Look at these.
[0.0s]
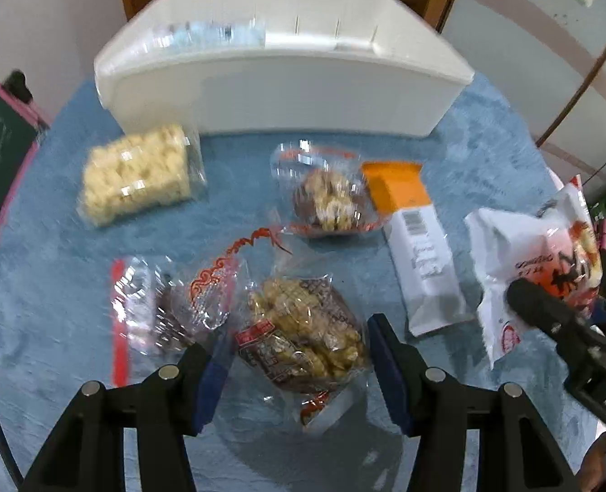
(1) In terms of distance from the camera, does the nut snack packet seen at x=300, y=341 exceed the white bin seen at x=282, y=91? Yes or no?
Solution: No
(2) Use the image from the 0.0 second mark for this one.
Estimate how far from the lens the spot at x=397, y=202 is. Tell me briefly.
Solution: 0.151 m or so.
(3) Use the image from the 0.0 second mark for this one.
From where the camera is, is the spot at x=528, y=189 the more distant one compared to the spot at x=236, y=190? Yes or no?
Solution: Yes
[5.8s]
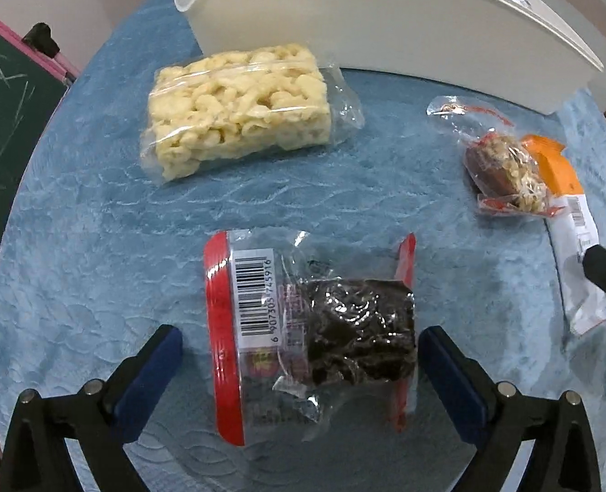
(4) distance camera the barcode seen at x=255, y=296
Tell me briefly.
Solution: 0.109 m from the camera.
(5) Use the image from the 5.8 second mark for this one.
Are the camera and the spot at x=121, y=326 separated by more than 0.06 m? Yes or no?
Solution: Yes
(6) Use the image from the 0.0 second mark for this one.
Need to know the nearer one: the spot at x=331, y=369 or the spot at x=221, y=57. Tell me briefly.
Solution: Going with the spot at x=331, y=369.
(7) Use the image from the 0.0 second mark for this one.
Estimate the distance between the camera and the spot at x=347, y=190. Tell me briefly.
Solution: It's 0.146 m away.
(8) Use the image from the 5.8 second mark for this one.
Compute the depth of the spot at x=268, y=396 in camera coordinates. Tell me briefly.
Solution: 0.098 m, roughly.
